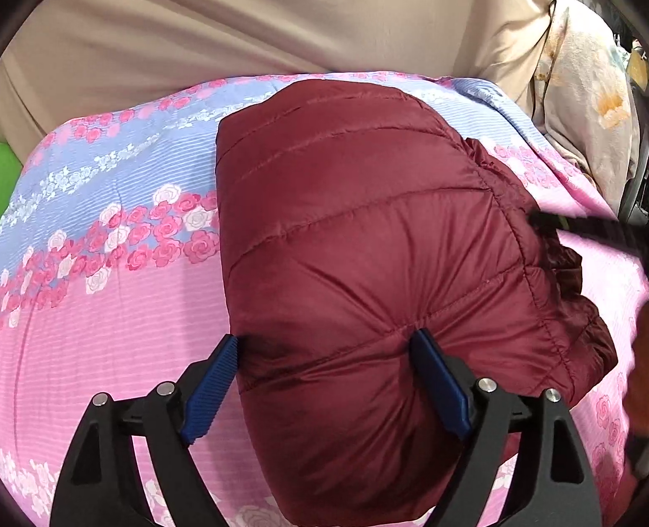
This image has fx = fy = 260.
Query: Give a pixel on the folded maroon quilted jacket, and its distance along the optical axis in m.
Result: column 366, row 252, 0.118 meters
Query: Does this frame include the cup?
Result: no
